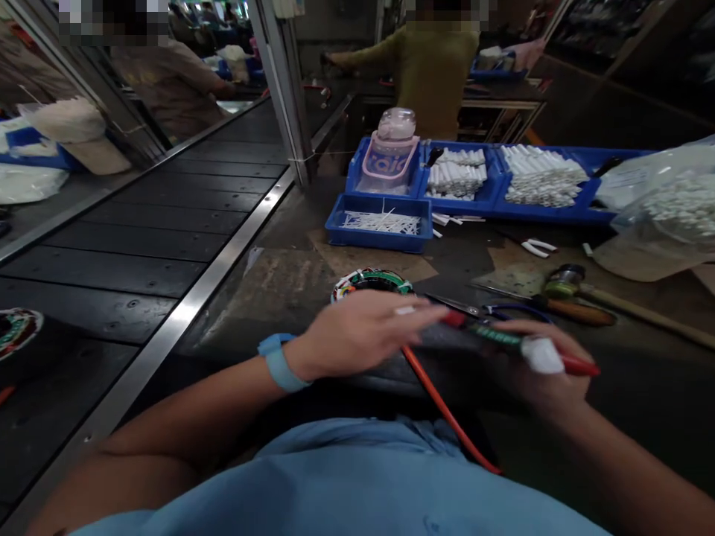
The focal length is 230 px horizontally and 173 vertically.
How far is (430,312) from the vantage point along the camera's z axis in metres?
0.21

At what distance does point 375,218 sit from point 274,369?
423 millimetres

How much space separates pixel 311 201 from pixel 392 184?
0.20 m

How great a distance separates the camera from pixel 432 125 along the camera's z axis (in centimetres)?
116.5

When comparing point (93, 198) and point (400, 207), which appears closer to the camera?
point (400, 207)

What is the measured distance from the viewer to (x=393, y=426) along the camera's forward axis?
35.7 centimetres

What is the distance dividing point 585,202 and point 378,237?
42.2 cm

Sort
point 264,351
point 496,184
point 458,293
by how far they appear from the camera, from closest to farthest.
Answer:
point 264,351 < point 458,293 < point 496,184

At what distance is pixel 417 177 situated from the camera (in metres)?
0.50

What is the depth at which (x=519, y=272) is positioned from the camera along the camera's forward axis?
0.44m

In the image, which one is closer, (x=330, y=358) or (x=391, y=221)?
(x=330, y=358)

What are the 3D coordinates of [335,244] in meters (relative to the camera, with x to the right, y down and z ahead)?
(-0.046, -0.065, 0.474)

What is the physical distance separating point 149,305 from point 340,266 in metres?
0.35

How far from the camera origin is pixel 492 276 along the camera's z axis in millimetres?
437

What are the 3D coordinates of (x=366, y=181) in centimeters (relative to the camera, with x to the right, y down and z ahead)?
(2.1, -28.5, 57.8)

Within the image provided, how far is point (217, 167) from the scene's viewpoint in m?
0.71

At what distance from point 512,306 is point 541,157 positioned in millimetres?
391

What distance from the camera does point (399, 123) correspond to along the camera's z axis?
43.5 cm

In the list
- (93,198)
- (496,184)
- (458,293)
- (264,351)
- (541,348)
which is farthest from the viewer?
(93,198)

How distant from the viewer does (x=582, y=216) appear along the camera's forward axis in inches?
19.53

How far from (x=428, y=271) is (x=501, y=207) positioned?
0.807ft

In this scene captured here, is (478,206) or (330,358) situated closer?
(330,358)

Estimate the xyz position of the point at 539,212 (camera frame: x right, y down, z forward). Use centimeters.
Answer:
(37.3, -15.2, 50.0)
